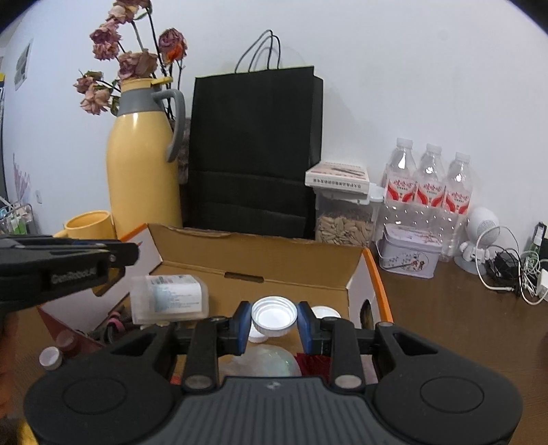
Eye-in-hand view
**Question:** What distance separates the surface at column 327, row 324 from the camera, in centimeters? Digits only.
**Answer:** 10.2

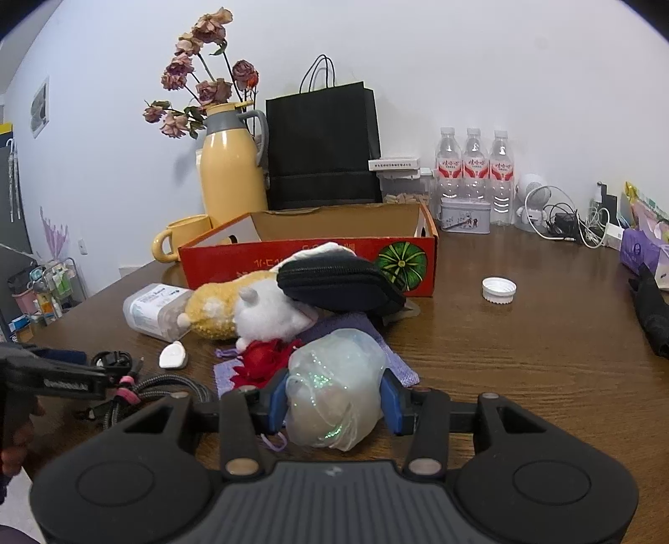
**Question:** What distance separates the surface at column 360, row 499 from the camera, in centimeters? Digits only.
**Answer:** 4.7

